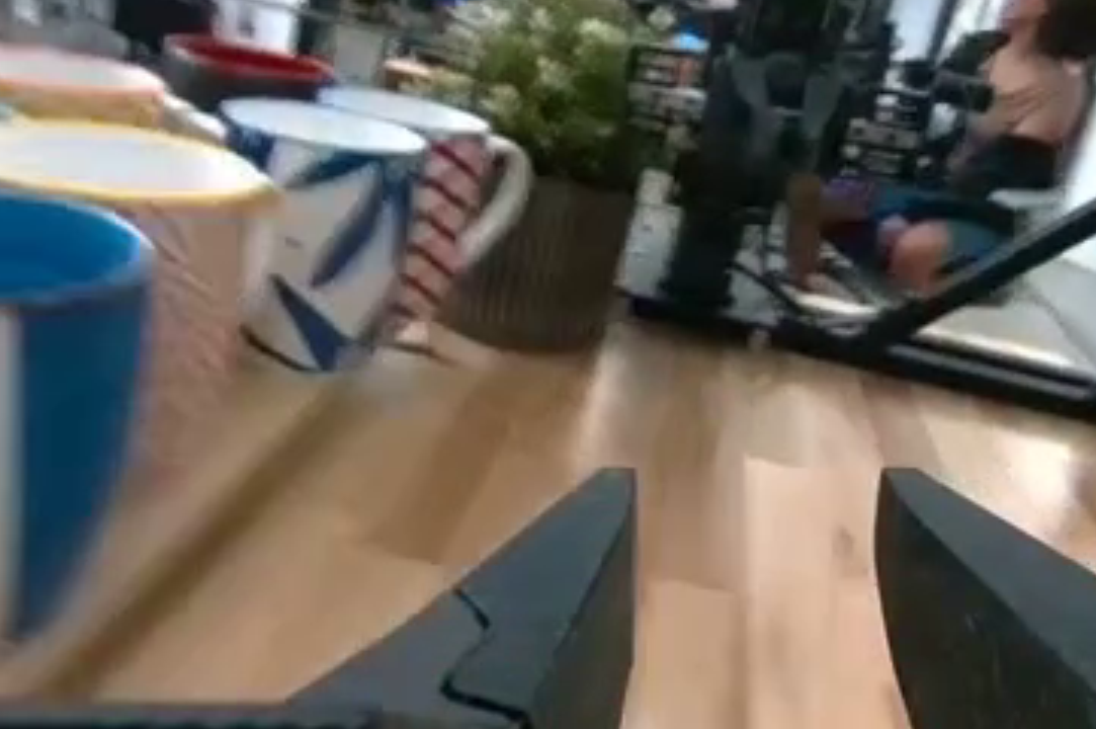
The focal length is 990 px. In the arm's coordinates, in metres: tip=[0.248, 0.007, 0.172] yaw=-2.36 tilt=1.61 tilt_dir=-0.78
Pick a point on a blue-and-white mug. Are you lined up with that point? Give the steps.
Blue-and-white mug: at (341, 156)
Where the gripper would land if lowered vertically: below the picture
Gap right in the picture ≈ -0.146 m
Gap up in the picture ≈ 0.301 m
Picture right, in the arm's axes = (cos(yaw), sin(yaw)) = (cos(-2.36), sin(-2.36)) = (-0.710, -0.704)
Picture up, in the arm's axes = (-sin(yaw), cos(yaw)) = (0.704, -0.710)
Move = gap right * picture right + gap up * picture up = -0.146 * (-0.710, -0.704) + 0.301 * (0.704, -0.710) = (0.316, -0.111) m
New position = tip + move = (0.248, 0.007) + (0.316, -0.111) = (0.564, -0.104) m
Length of the move = sqrt(0.316^2 + (-0.111)^2) = 0.335 m
Lined up (within 0.02 m)? 0.335 >= 0.02, so no
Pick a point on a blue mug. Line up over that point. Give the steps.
Blue mug: at (37, 268)
Where the gripper would land if lowered vertically: below the picture
Gap right in the picture ≈ -0.184 m
Gap up in the picture ≈ 0.167 m
Picture right, in the arm's axes = (cos(yaw), sin(yaw)) = (cos(-2.36), sin(-2.36)) = (-0.710, -0.704)
Picture up, in the arm's axes = (-sin(yaw), cos(yaw)) = (0.704, -0.710)
Move = gap right * picture right + gap up * picture up = -0.184 * (-0.710, -0.704) + 0.167 * (0.704, -0.710) = (0.248, 0.011) m
New position = tip + move = (0.248, 0.007) + (0.248, 0.011) = (0.496, 0.018) m
Length of the move = sqrt(0.248^2 + 0.011^2) = 0.248 m
Lined up before moving (within 0.02 m)? 0.248 >= 0.02, so no
